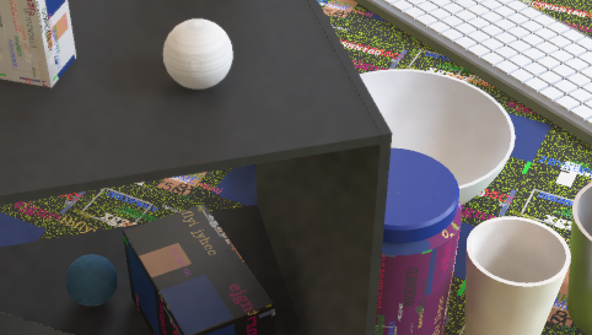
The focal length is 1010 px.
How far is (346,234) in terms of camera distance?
579mm

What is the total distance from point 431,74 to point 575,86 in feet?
0.520

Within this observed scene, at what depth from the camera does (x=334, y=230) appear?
60.6 centimetres

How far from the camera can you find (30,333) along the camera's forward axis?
2.427 ft

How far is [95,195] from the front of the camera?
0.884m

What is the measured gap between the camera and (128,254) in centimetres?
74.2

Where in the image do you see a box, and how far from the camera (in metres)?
[200,302], 0.679 metres

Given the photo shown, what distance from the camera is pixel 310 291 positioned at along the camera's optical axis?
0.706 meters

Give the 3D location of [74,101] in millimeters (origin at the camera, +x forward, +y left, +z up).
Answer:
(506, 112, 33)

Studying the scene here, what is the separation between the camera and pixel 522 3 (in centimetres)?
111.7

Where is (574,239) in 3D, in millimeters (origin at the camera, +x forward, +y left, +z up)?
(729, -196, -51)

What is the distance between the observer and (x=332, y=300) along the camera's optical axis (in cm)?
64.2

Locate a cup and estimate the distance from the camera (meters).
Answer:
[505,304], 0.677 meters
